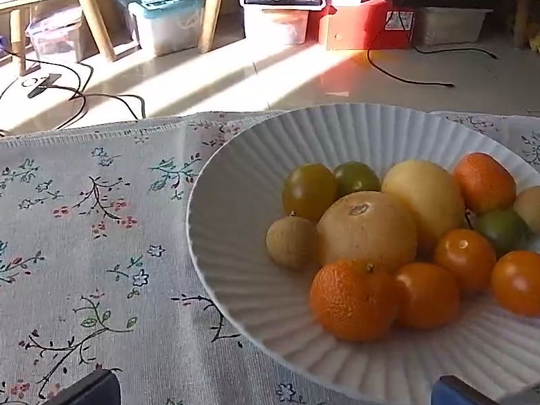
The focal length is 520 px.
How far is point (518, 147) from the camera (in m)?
0.373
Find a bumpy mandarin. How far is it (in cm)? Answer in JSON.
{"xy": [352, 300], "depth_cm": 20.7}
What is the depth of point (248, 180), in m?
0.281
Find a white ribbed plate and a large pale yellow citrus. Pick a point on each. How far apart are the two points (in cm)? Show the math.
White ribbed plate: pixel (238, 285), depth ~ 22.5 cm
Large pale yellow citrus: pixel (367, 229), depth ~ 23.9 cm
Gap in the image plane ~ 6.4 cm
Depth gap = 23.9 - 22.5 = 1.4 cm
Total distance = sqrt(gap in the image plane**2 + depth gap**2) = sqrt(6.4**2 + 1.4**2) = 6.6 cm
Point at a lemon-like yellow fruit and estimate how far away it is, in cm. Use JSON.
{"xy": [423, 195], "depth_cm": 25.4}
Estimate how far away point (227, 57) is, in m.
1.131
